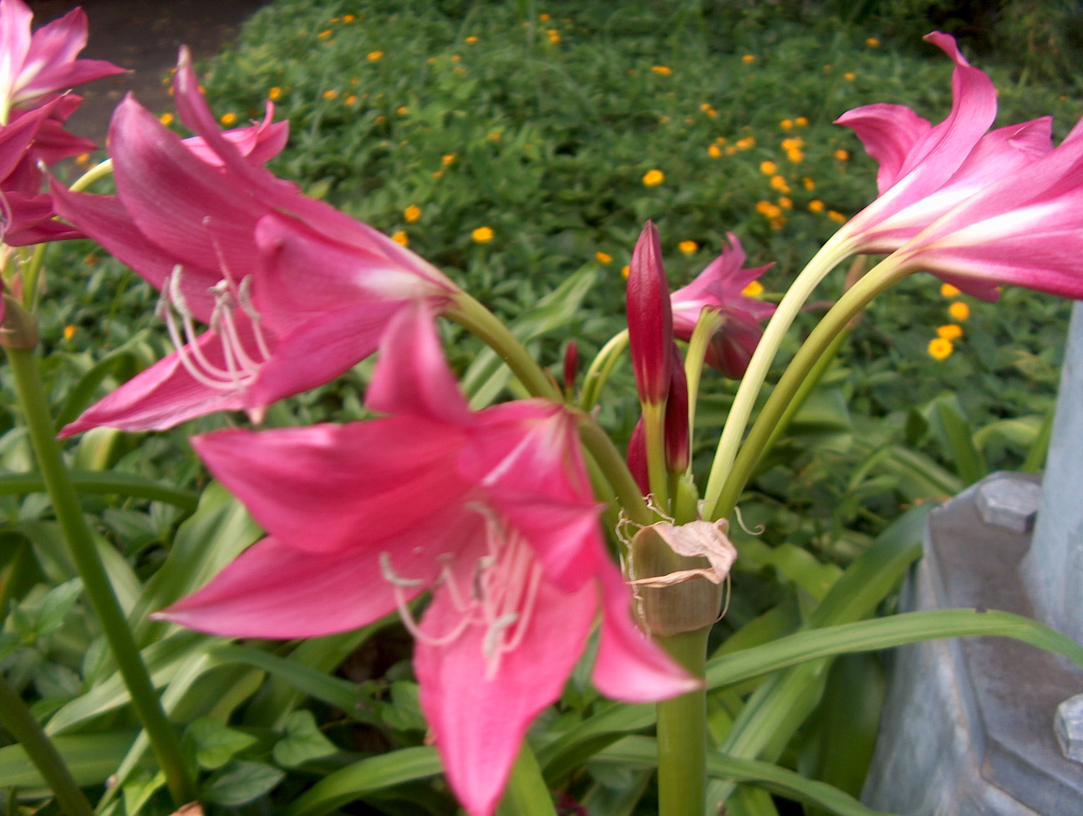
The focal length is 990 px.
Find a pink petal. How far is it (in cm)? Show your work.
Position in the image: (299, 592)
Edges: (152, 615), (438, 570)
Span in the image = √((438 - 152)² + (615 - 570)²) = 290 px
Real span ≈ 7.8 cm
Depth = focal length × real span / span in the image = 990 × 7.8 / 290 = 26.6 cm
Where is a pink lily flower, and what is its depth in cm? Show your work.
Position in the image: (236, 267)
Edges: (109, 141), (347, 369)
Span in the image = √((347 - 109)² + (369 - 141)²) = 330 px
Real span ≈ 9.2 cm
Depth = focal length × real span / span in the image = 990 × 9.2 / 330 = 27.6 cm
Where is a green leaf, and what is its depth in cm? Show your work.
Position in the image: (241, 783)
Edges: (200, 796), (284, 772)
Span in the image = √((284 - 200)² + (796 - 772)²) = 87 px
Real span ≈ 4.1 cm
Depth = focal length × real span / span in the image = 990 × 4.1 / 87 = 46.7 cm
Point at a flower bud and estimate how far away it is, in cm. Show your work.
Position in the image: (650, 318)
Edges: (648, 221), (654, 403)
Span in the image = √((654 - 648)² + (403 - 221)²) = 182 px
Real span ≈ 5.7 cm
Depth = focal length × real span / span in the image = 990 × 5.7 / 182 = 31.0 cm
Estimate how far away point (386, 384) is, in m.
0.233
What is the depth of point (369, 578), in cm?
27.6
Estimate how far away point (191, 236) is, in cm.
28.3
